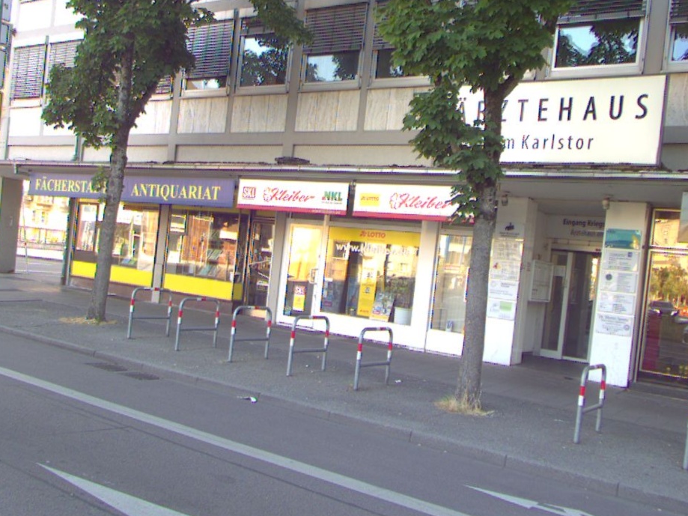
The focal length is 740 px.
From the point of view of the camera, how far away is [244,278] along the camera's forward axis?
795 inches

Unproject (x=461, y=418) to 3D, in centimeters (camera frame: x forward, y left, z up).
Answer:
(868, -135, -179)

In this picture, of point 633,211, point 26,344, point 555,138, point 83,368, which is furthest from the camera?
point 633,211

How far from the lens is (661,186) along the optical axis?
35.1 ft

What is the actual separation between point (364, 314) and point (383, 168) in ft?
12.4

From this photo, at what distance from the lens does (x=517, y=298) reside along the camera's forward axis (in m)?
13.4

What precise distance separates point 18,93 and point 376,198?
13.8 meters

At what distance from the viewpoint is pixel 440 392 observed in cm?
1023

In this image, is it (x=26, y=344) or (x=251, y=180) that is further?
(x=251, y=180)

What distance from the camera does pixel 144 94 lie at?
13.4 m

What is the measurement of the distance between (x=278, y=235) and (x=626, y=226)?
23.2ft

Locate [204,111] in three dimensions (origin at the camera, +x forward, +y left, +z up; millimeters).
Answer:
(17632, 3387, 3368)

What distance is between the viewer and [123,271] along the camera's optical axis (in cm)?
1877

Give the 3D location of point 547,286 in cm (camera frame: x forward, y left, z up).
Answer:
(1488, -397, -54)

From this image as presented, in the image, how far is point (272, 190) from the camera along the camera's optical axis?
1440 cm

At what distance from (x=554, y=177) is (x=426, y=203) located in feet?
7.37

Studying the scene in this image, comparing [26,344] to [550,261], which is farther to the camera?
[550,261]

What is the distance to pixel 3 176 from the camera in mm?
21401

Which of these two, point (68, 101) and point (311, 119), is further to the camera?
point (311, 119)

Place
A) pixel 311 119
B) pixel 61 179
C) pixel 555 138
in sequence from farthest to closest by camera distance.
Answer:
pixel 61 179 > pixel 311 119 > pixel 555 138

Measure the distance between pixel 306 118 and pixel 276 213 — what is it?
2.08 m

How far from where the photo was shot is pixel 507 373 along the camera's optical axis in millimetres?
12617

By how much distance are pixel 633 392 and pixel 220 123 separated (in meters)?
10.5
